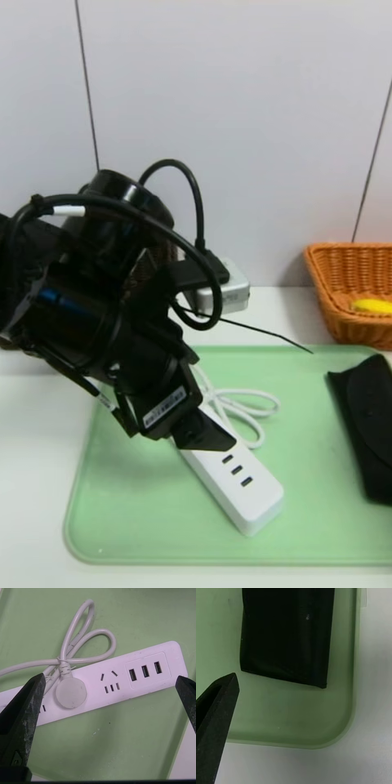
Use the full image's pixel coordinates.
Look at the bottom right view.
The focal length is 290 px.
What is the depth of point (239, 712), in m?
0.244
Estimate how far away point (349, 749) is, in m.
0.230
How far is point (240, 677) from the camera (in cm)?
24.1
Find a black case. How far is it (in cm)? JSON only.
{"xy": [287, 606], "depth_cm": 19.2}
